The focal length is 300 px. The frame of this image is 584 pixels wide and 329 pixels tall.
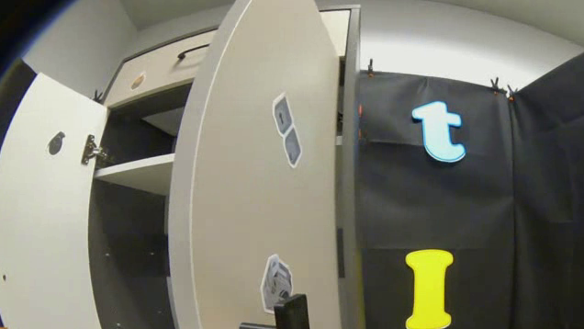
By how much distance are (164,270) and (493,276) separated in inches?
41.92

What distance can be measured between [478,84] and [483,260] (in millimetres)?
867

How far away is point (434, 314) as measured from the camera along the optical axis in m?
0.760

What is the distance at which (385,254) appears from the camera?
0.864 meters

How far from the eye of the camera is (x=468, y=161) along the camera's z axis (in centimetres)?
92.8

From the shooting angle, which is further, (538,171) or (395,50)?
(395,50)

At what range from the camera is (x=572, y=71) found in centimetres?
59.7

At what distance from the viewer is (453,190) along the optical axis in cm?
89.9

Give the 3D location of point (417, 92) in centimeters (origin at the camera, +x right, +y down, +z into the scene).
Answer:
(46.2, -34.5, 106.6)

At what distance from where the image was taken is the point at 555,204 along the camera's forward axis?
2.062 ft

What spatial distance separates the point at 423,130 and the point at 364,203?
382mm

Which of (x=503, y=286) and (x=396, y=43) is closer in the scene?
(x=503, y=286)

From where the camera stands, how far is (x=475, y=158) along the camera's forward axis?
929 mm

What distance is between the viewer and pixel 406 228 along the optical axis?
881 mm

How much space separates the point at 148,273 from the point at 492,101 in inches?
54.48

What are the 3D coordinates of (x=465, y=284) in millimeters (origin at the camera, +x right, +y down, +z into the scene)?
(567, 448, 775)

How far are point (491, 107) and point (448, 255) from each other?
0.729m

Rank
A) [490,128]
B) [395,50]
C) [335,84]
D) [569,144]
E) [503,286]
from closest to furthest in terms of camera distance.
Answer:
1. [335,84]
2. [569,144]
3. [503,286]
4. [490,128]
5. [395,50]

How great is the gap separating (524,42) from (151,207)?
1.879 m

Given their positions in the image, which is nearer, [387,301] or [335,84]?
[335,84]

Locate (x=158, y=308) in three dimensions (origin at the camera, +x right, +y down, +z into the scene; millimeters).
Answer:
(-384, 367, 626)

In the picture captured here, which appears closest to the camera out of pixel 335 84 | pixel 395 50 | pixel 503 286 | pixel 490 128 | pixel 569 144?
pixel 335 84

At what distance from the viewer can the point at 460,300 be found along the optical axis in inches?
29.82
